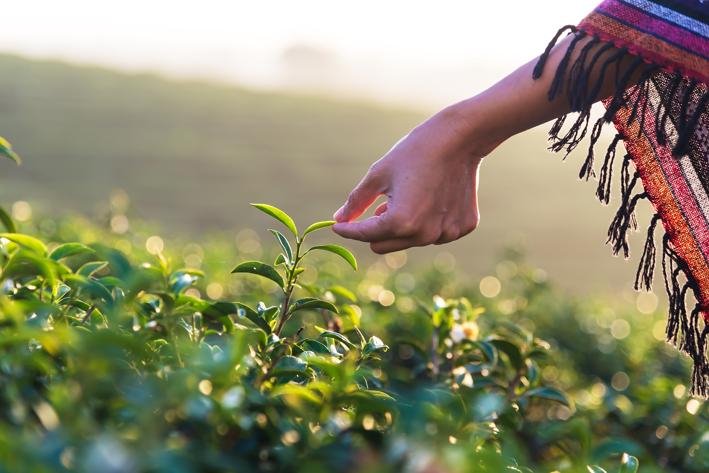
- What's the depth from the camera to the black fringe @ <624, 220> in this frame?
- The black fringe @ <624, 220> sits about 54.0 centimetres away.
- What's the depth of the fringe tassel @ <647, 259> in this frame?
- The fringe tassel @ <647, 259> sits about 55.4 centimetres away.
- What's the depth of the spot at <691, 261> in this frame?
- The spot at <691, 261> sits about 52.9 centimetres away.
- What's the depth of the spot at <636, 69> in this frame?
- The spot at <636, 69> sits about 48.7 centimetres away.
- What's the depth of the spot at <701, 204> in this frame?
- The spot at <701, 204> sits about 52.2 centimetres away.
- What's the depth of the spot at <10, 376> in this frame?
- The spot at <10, 376> sits about 30.3 centimetres away.
